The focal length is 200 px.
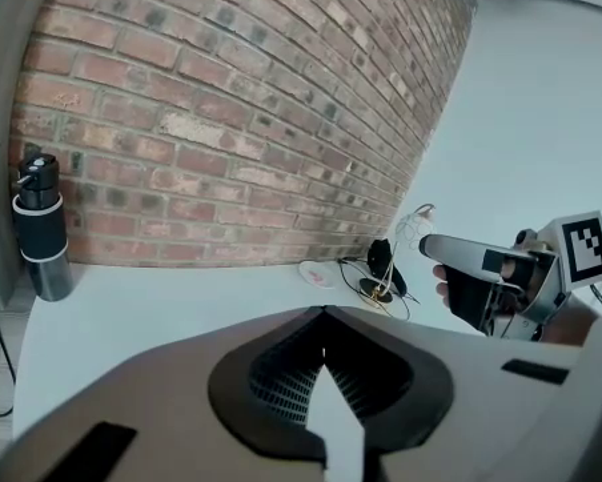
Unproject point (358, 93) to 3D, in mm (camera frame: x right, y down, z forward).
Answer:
(168, -437, 486)

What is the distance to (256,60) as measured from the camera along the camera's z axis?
31.5cm

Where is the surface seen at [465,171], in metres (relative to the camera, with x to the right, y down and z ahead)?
(0.799, -0.320, 0.754)

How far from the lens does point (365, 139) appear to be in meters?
0.60

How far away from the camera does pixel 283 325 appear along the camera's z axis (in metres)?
0.09

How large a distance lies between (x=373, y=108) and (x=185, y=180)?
595mm

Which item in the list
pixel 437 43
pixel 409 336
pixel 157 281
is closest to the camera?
pixel 409 336

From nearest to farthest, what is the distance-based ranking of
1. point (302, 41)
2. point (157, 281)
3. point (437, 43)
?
point (302, 41), point (157, 281), point (437, 43)

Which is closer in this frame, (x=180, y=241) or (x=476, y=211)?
(x=180, y=241)

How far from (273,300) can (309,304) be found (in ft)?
0.36

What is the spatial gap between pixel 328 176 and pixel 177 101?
0.45 m

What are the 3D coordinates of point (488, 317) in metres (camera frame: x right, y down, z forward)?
(0.202, 0.093, 0.166)

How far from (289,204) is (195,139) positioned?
12.28 inches

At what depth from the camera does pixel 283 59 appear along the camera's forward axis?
0.34 meters

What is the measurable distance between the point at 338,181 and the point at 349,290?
401 millimetres

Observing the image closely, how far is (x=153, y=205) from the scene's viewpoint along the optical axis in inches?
15.14

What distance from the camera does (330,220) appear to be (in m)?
0.74

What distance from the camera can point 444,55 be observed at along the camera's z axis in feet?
1.83

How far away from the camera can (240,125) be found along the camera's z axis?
1.269ft

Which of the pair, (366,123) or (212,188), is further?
(366,123)

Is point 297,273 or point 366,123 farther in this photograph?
point 297,273

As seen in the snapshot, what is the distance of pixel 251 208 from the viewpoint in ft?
1.72

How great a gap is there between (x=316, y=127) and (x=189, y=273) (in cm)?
51.3
